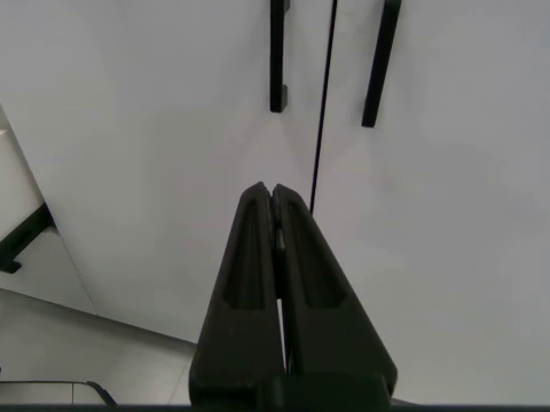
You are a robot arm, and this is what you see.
Give a pixel on any white cabinet doors, and its distance along the optical axis in centimeters.
column 430, row 216, 37 centimeters
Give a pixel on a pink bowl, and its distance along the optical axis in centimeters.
I can't see the pink bowl here.
